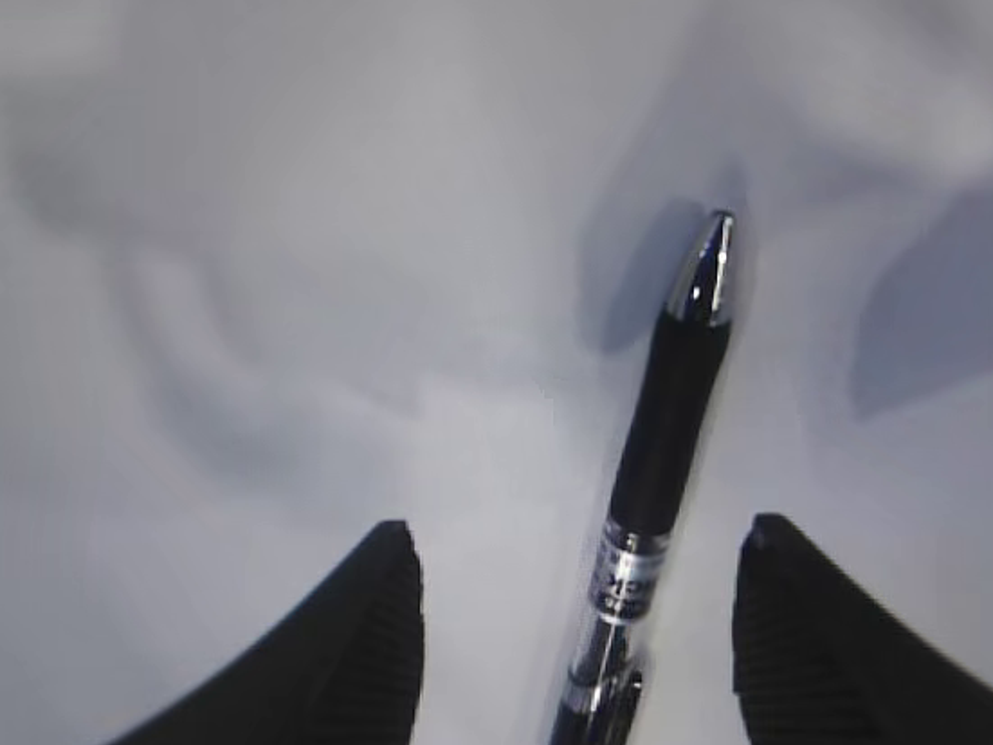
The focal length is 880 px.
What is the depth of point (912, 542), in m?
0.147
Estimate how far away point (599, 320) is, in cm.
14.5
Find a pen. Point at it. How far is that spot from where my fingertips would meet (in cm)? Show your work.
Where the fingertips would meet: pixel (571, 542), depth ≈ 12.1 cm
Pen: pixel (653, 520), depth ≈ 14.4 cm
Ahead = object depth - fingertip depth = 14.4 - 12.1 = 2.3 cm
Right of the fingertips ≈ 1.3 cm
Down from the fingertips ≈ 0.1 cm
Distance = √(ahead² + right² + down²) = √(2.3² + 1.3² + 0.1²) = 2.6 cm
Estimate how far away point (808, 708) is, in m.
0.088
